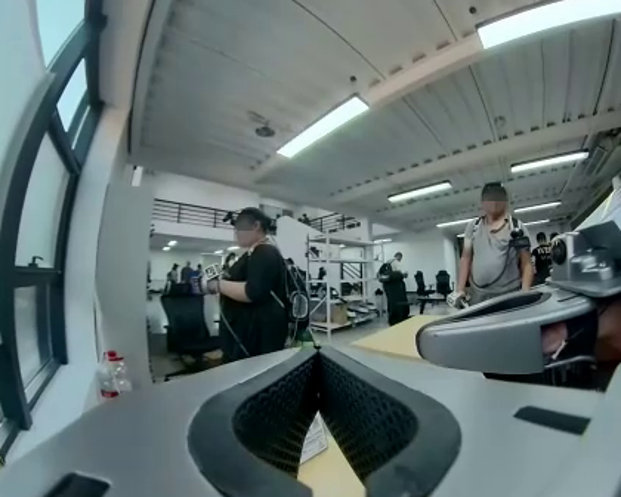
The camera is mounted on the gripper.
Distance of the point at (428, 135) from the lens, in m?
2.494 m
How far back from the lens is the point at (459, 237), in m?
5.039 m
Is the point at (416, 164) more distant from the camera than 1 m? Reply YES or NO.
YES
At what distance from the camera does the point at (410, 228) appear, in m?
5.167 m
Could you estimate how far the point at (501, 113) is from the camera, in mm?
1855 mm
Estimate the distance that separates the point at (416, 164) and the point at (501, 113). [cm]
154.1 cm
